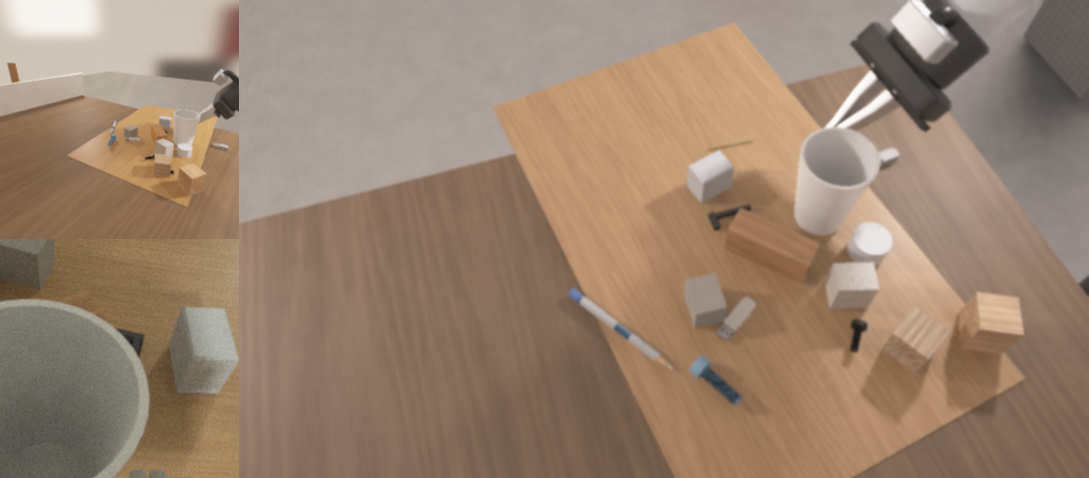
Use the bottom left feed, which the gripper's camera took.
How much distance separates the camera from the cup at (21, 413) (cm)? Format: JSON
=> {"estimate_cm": 16.8}
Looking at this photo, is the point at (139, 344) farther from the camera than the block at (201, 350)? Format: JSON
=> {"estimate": true}
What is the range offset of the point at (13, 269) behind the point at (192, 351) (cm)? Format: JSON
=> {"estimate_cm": 5.7}
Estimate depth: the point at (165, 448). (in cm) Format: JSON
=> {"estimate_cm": 20.3}
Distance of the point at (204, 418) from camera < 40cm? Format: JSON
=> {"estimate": true}
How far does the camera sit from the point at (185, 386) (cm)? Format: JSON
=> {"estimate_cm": 21.9}
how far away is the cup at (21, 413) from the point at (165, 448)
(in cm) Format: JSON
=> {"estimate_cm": 8.3}
